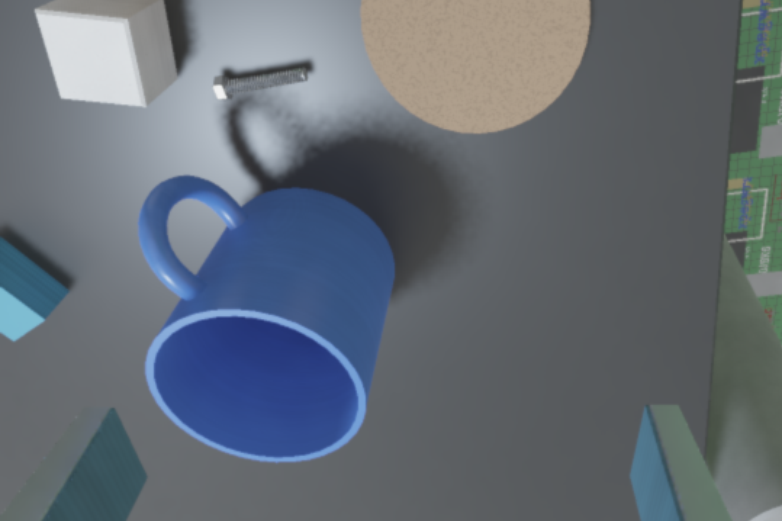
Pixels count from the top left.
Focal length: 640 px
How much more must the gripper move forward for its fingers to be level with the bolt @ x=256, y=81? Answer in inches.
7.4 in
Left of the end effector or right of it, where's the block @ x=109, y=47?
left
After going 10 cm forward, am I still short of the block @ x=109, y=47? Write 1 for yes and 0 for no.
1
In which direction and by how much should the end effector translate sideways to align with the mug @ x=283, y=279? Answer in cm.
left by 5.7 cm
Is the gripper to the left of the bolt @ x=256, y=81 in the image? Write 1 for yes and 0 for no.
0
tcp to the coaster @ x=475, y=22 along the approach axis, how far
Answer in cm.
18.7 cm
